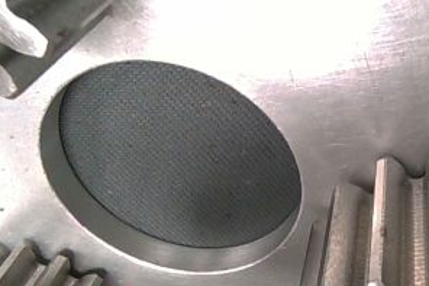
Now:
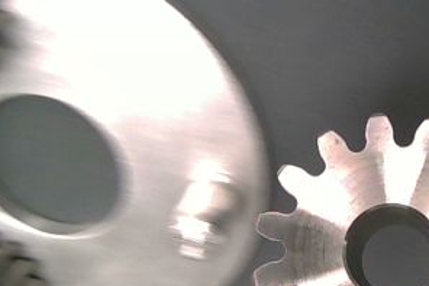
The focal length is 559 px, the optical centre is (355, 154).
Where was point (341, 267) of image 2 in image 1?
moved
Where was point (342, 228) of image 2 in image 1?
moved
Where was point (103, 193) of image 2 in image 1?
[241, 209]
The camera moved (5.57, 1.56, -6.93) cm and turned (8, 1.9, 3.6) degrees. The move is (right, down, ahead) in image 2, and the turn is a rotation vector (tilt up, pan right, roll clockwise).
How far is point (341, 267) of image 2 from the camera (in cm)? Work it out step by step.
Same point in image 1: it moved, so can't triangulate
Depth ≈ 9.1 cm
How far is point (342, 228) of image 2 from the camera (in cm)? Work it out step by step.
Same point in image 1: it moved, so can't triangulate
Depth ≈ 9.1 cm
